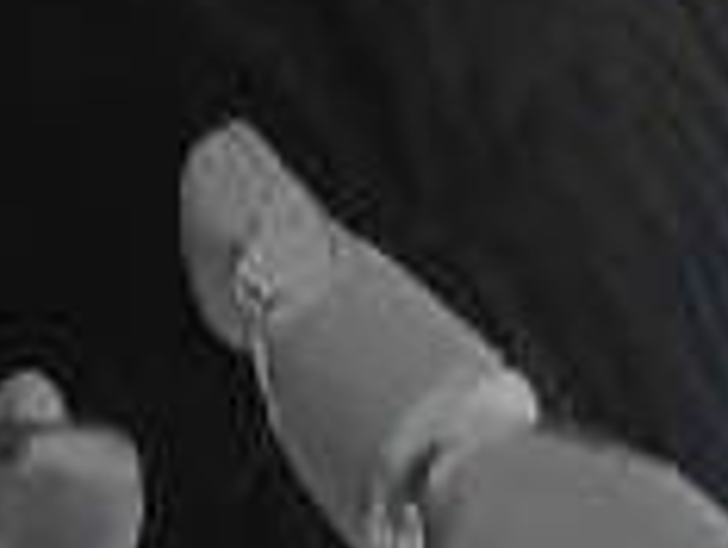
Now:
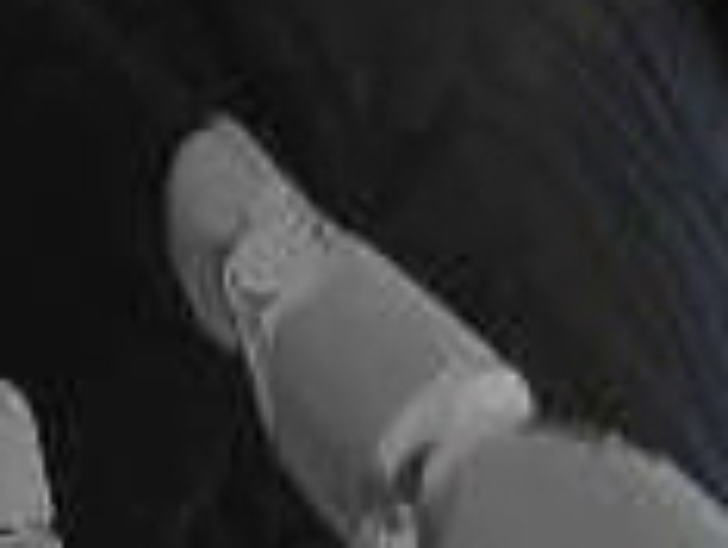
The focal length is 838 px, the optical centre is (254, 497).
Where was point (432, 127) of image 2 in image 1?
[522, 129]
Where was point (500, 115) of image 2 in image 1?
[589, 127]
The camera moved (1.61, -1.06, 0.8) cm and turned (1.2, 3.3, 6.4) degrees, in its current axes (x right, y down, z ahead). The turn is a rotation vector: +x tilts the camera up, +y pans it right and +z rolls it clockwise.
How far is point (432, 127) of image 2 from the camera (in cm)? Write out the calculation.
Same point in image 1: (522, 129)
Lens distortion: too large to triangulate
Depth ≈ 129.1 cm
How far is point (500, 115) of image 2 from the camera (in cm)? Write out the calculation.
Same point in image 1: (589, 127)
Lens distortion: too large to triangulate
Depth ≈ 146.2 cm
